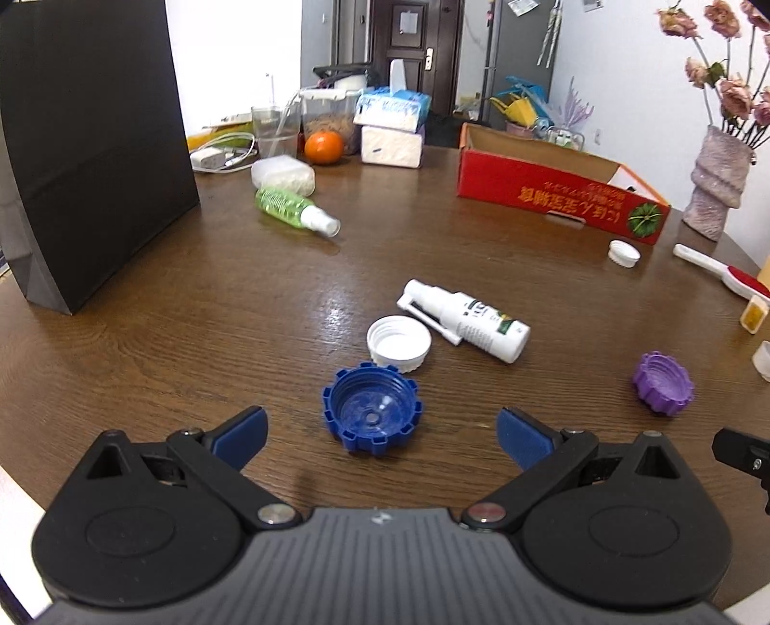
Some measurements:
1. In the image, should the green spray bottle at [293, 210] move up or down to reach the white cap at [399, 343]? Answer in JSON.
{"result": "down"}
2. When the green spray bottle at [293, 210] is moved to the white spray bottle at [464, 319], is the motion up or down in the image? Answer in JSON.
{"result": "down"}
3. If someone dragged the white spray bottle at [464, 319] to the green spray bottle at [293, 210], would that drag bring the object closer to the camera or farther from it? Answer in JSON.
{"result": "farther"}
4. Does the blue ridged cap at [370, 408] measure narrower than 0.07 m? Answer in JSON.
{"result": true}
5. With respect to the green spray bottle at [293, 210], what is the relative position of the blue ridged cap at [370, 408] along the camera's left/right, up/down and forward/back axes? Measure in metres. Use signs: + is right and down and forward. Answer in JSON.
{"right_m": 0.087, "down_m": 0.167, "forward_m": -0.154}
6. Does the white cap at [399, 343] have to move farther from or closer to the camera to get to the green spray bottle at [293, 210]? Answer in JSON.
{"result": "farther"}
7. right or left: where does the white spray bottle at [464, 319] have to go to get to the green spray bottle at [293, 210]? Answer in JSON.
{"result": "left"}
